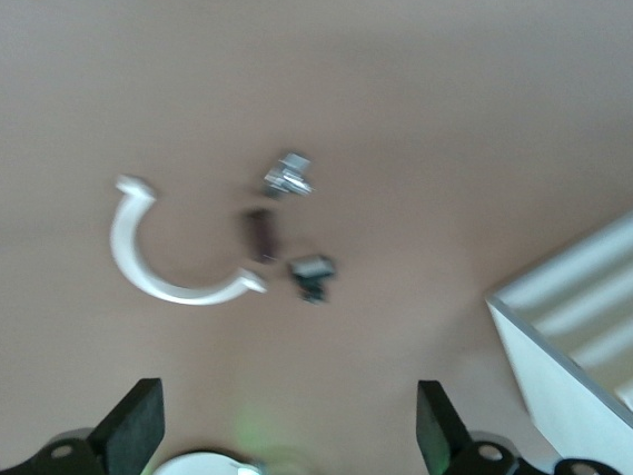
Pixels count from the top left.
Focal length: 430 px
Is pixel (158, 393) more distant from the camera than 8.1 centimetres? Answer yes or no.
yes

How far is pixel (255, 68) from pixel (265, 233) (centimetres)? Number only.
18.2

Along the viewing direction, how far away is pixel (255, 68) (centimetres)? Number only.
44.8

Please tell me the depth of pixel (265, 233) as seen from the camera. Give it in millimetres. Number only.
511

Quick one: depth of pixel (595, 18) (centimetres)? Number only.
50.8

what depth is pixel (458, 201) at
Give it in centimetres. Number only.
57.5

